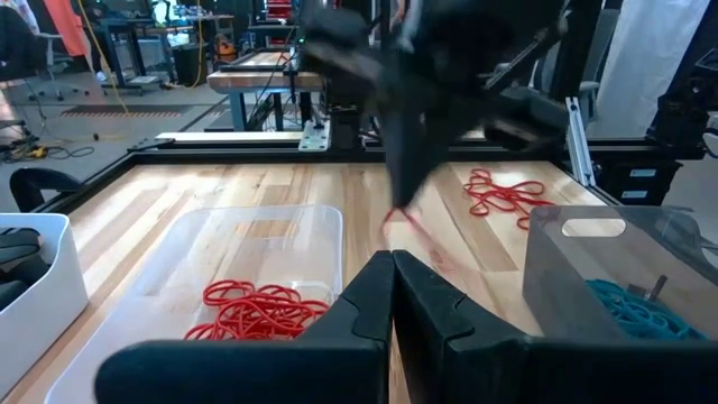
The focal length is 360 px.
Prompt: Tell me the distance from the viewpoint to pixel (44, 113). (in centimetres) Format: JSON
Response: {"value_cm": 403.4}

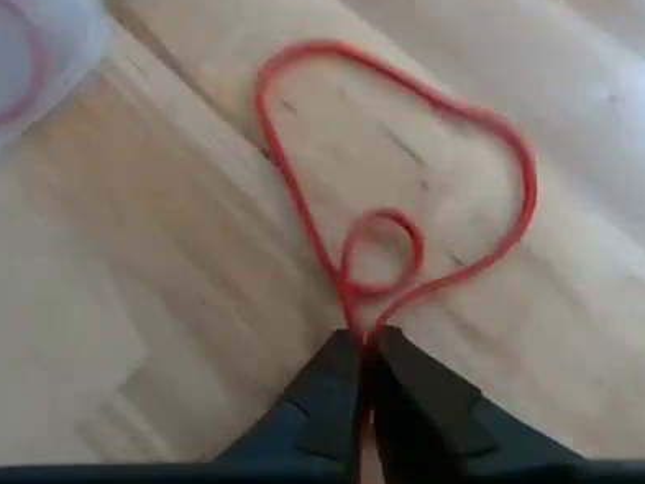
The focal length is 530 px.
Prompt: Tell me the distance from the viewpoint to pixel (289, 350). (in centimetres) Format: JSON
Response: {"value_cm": 11.4}

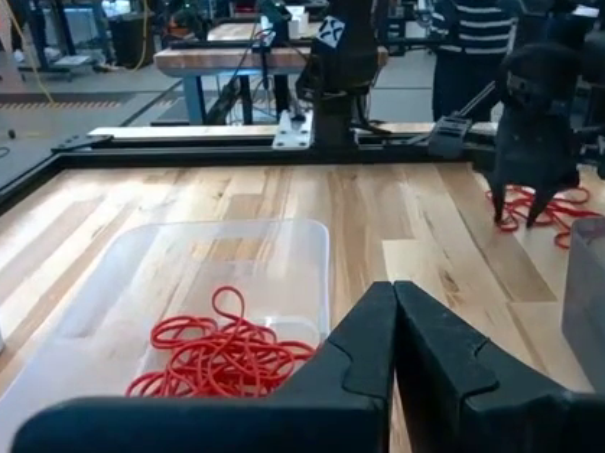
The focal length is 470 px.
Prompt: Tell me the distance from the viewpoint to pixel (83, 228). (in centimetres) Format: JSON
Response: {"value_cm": 50.7}

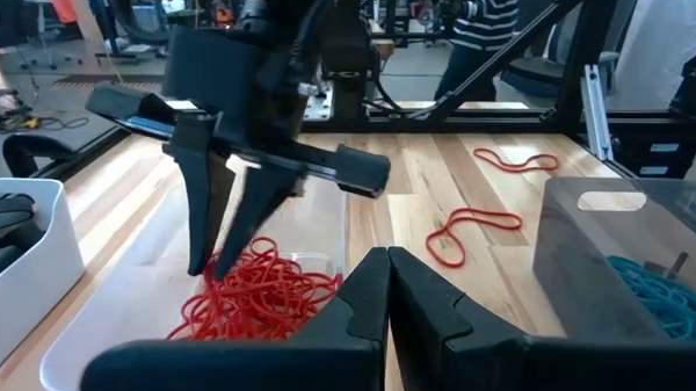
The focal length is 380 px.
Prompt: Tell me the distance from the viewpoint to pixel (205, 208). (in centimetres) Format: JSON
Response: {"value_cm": 22.3}

